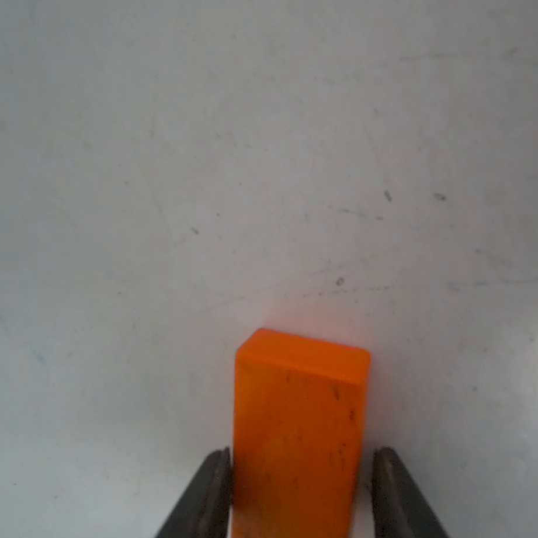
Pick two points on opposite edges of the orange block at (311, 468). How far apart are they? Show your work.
Real span ≈ 2.7 cm
Edges: (234, 461), (357, 473)
Span in pixels = √((357 − 234)² + (473 − 461)²) = 124 px
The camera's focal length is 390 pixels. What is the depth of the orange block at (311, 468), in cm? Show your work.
Distance = focal length × real span / span in pixels = 390 × 2.7 / 124 = 8.5 cm
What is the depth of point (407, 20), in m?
0.076
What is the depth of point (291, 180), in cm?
8.9
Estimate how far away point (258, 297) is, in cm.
9.7
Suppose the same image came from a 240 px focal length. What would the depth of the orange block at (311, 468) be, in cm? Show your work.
Distance = focal length × real span / span in pixels = 240 × 2.7 / 124 = 5.2 cm
